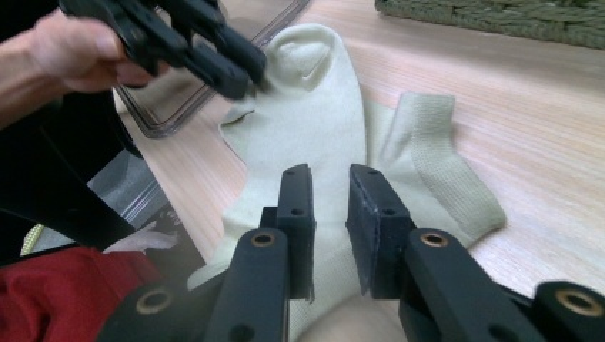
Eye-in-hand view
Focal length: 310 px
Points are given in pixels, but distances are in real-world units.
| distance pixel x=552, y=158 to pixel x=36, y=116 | 452 millimeters |
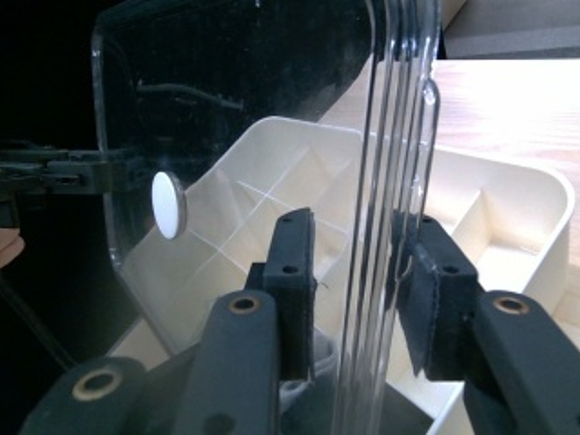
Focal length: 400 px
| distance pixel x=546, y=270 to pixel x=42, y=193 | 328 millimeters |
